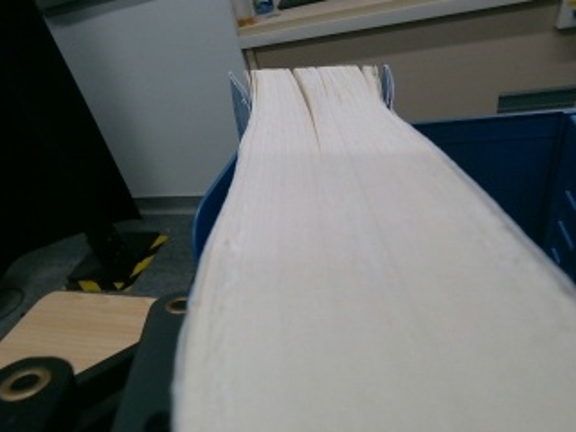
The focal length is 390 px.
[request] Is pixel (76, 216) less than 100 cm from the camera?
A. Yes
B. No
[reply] B
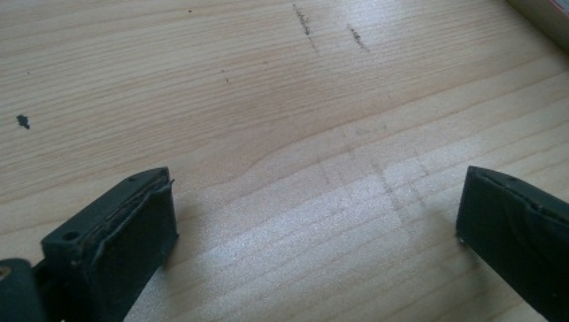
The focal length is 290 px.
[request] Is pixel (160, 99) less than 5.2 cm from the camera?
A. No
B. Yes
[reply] A
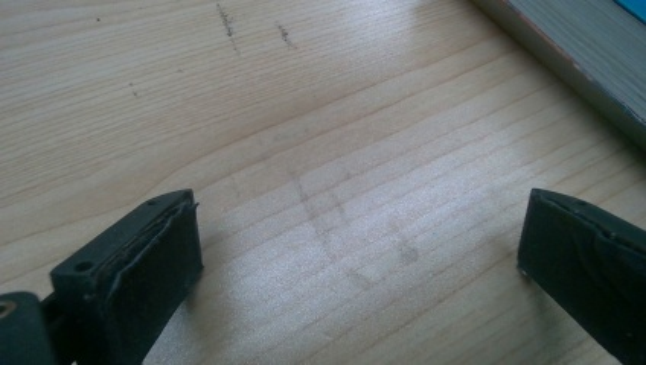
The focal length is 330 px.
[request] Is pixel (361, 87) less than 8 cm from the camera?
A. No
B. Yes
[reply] A
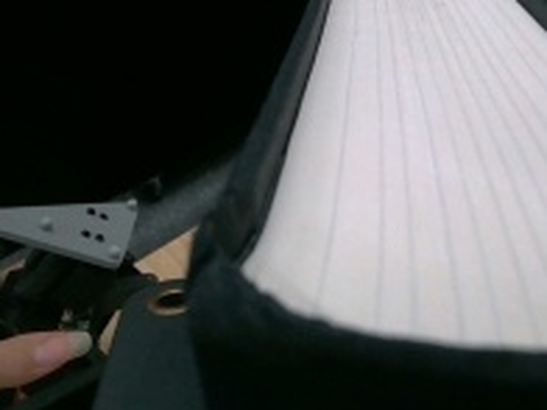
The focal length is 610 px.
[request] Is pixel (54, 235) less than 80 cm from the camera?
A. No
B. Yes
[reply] B
